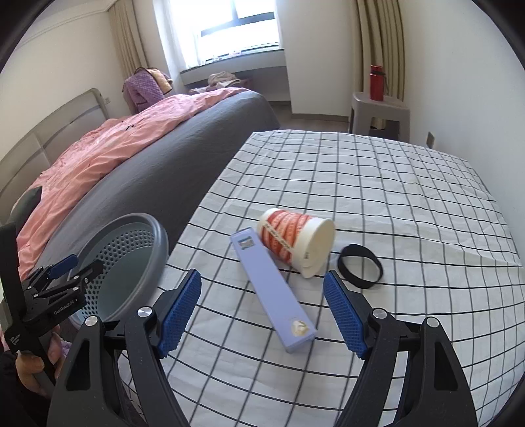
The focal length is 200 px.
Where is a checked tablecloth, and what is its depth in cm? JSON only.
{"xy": [394, 184], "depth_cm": 32.7}
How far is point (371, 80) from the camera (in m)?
0.682
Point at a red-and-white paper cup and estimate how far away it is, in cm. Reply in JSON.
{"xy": [295, 240], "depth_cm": 20.7}
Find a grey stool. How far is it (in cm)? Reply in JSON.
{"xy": [377, 112], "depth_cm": 70.2}
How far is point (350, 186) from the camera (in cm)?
34.1
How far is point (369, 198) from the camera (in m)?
0.311
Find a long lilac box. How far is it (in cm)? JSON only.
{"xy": [272, 292], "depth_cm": 18.6}
